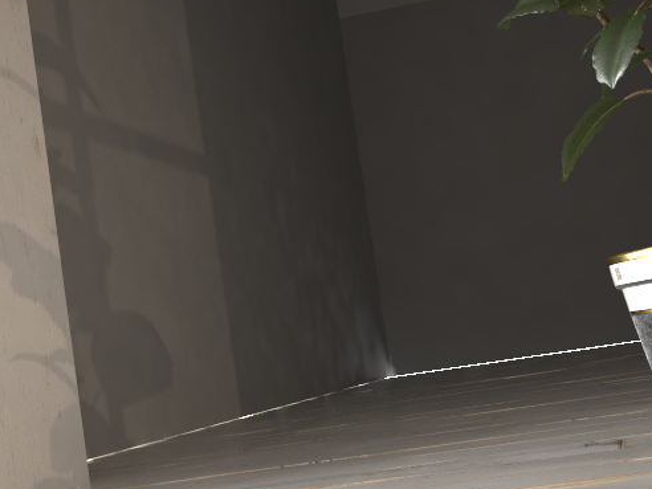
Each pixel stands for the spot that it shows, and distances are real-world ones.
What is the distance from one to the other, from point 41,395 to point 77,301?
124 centimetres

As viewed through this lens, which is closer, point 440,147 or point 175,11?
point 175,11

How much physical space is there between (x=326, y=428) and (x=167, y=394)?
1122 mm

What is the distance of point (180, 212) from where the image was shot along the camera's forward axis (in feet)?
16.1

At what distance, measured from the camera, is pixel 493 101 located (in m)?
8.25

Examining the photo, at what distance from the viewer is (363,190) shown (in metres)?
8.43

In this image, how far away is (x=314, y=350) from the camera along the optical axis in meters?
6.49

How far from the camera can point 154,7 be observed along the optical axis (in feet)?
16.4

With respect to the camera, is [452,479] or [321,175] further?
[321,175]

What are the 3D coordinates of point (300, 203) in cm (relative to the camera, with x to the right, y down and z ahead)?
(-14, -23, 671)

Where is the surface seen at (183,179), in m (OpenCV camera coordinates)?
(-0.59, -0.27, 4.99)

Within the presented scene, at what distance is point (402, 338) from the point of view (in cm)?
833

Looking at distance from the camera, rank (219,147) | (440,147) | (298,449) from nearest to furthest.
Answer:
(298,449), (219,147), (440,147)

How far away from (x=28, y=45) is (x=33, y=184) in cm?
35

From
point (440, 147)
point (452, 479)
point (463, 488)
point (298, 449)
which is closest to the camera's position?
point (463, 488)

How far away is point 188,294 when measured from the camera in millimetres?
4827

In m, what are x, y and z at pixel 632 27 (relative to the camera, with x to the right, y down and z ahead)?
(0.43, -0.31, 1.63)

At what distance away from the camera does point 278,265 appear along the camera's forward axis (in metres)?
6.11

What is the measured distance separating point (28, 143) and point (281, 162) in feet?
12.2

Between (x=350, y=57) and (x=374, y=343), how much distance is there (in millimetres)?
2118

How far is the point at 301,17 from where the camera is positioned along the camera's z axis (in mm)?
7468

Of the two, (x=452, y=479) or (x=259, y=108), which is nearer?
(x=452, y=479)

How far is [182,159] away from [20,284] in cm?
240
